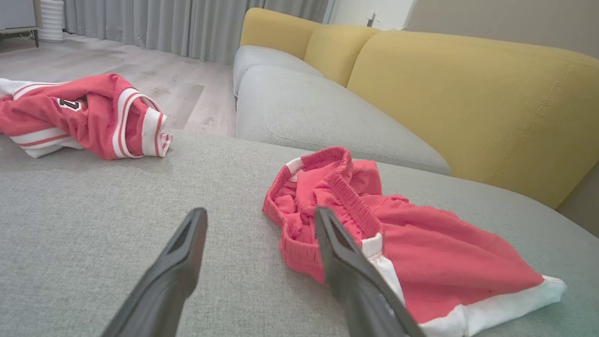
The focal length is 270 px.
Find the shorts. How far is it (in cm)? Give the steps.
Pixel: (404, 249)
Edge pixels: (274, 180), (510, 320)
Apparent size = sqrt((510 - 274)^2 + (320 - 180)^2) = 274 px
True size: about 24.6 cm
Depth = focal length * true size / apparent size = 270 * 24.6 / 274 = 24.2 cm
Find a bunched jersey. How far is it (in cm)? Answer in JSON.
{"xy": [68, 118], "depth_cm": 27.1}
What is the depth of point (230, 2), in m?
3.151
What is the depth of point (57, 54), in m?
2.175
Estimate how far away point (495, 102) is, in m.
0.689
